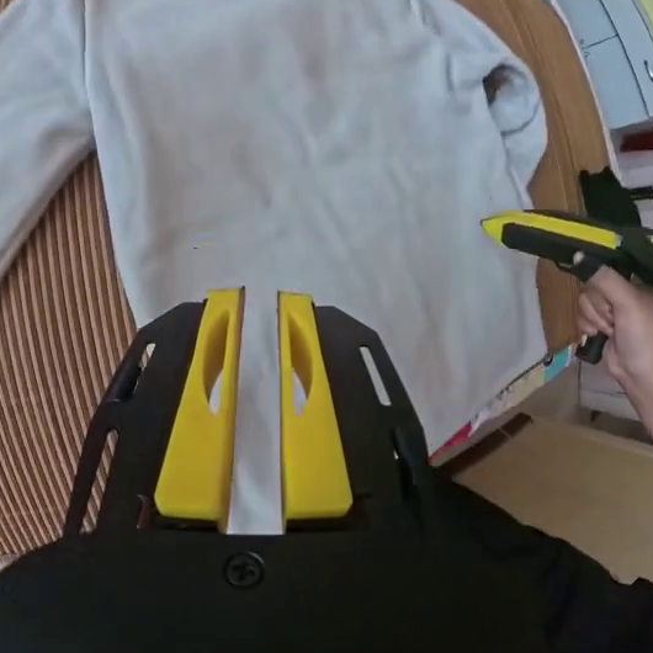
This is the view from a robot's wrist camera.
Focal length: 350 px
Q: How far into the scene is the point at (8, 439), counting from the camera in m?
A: Approximately 0.193 m.
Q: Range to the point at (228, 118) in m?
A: Approximately 0.263 m.
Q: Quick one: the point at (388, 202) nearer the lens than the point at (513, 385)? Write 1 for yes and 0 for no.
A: 1
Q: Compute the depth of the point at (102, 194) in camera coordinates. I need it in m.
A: Approximately 0.220 m.
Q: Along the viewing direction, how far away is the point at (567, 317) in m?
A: Approximately 0.602 m.
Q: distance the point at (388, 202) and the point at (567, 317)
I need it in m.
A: Approximately 0.490 m.
